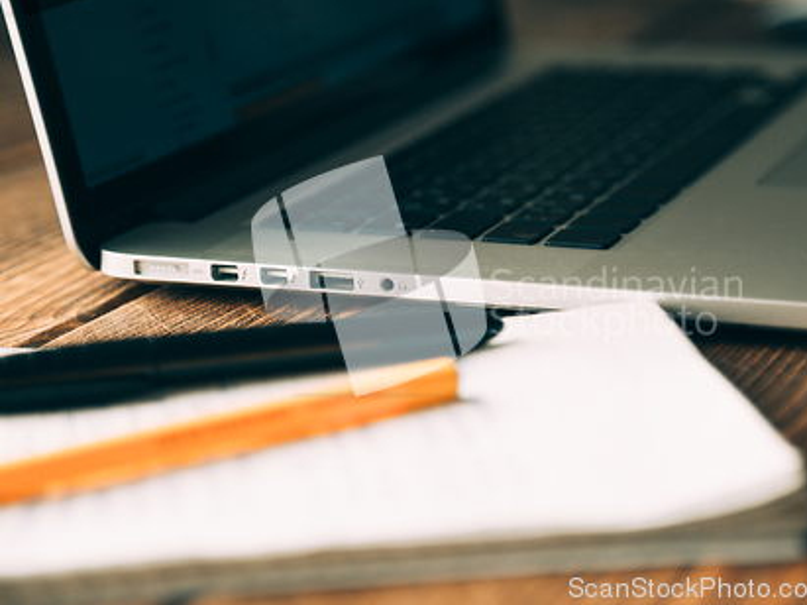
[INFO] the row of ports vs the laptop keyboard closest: The row of ports.
